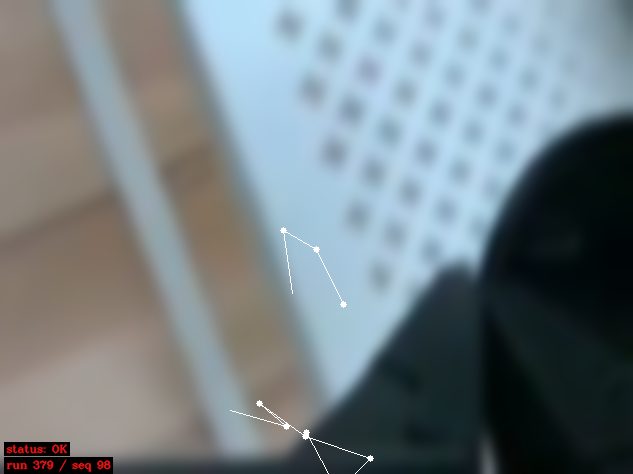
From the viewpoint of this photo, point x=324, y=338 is 181 mm away.
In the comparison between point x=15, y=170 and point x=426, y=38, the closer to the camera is point x=426, y=38.
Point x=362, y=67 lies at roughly 185 mm from the camera.
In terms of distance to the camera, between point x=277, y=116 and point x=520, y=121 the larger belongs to point x=520, y=121.
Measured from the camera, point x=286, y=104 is 177 mm away.
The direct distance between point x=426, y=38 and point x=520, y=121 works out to 36 mm.
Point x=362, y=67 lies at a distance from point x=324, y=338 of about 65 mm.
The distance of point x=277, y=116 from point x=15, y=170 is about 162 mm.
